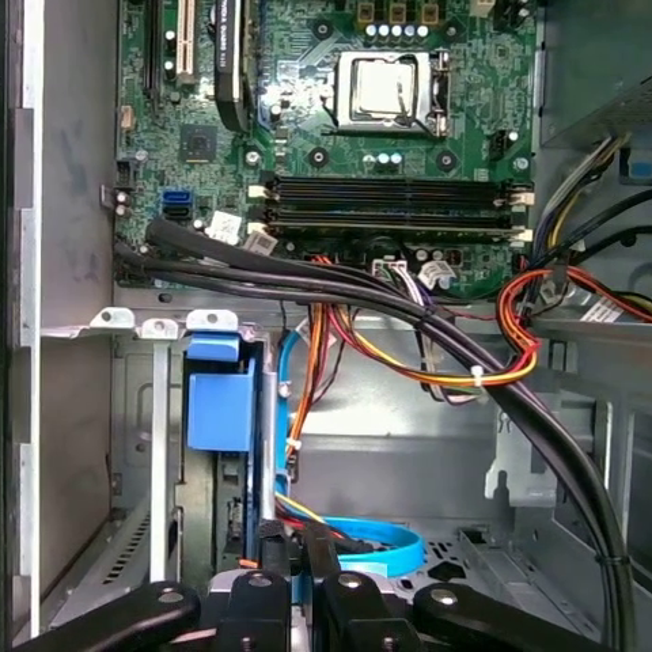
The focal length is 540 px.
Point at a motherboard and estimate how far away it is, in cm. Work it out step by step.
Pixel: (351, 132)
Opposite edges: (117, 141), (531, 149)
Span in the image = √((531 − 117)² + (149 − 141)²) = 414 px
True span ≈ 24.4 cm
Distance = focal length × true span ÷ span in the image = 540 × 24.4 ÷ 414 = 31.8 cm
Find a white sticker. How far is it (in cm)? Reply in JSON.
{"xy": [605, 311], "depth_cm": 27.5}
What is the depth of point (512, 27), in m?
0.309
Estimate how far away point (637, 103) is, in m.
0.251
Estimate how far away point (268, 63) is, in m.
0.314
